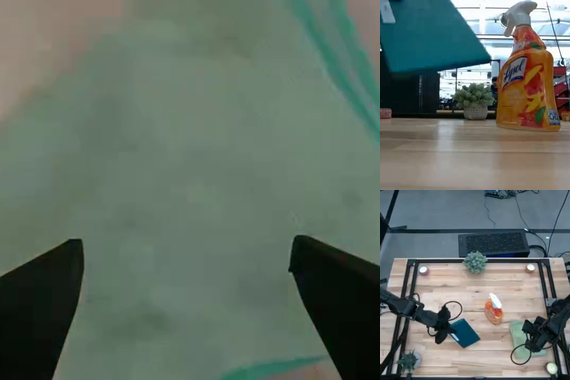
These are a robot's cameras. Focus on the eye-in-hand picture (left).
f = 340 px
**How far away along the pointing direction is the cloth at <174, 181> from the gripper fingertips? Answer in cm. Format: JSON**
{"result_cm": 5.6}

